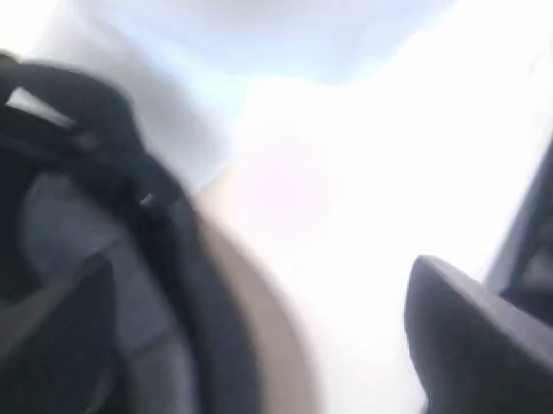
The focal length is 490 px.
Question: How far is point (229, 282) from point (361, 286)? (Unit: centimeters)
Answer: 9.7 centimeters

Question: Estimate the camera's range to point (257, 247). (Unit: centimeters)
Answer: 34.7 centimeters

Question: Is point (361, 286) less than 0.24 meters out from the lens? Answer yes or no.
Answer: No

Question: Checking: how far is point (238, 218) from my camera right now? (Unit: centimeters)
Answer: 34.9 centimeters

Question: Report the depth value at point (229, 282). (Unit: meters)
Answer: 0.336 meters

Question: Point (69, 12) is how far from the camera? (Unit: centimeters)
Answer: 35.6 centimeters

